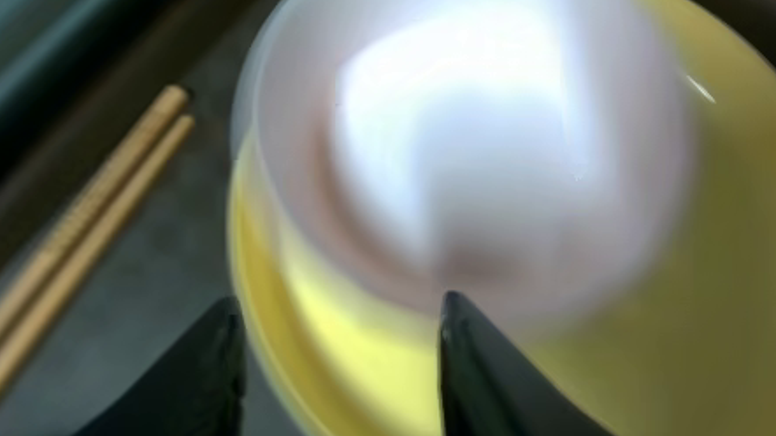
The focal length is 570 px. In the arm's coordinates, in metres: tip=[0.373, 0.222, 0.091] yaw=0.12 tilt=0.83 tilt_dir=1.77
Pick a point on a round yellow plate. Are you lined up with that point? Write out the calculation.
Round yellow plate: at (708, 368)
Spot straight below the gripper: (354, 360)
Error right in the image ≈ 0.104 m
Error up in the image ≈ -0.003 m
Image right, in the arm's axes = (cos(yaw), sin(yaw)) = (cos(0.12), sin(0.12)) = (0.993, 0.120)
Image up, in the arm's axes = (-sin(yaw), cos(yaw)) = (-0.120, 0.993)
Move = error right * image right + error up * image up = 0.104 * (0.993, 0.120) + (-0.003) * (-0.120, 0.993) = (0.104, 0.010) m
Goal = tip + move = (0.373, 0.222) + (0.104, 0.010) = (0.477, 0.232) m
Length of the move = sqrt(0.104^2 + 0.010^2) = 0.104 m
Lined up (within 0.02 m)? 0.104 >= 0.02, so no
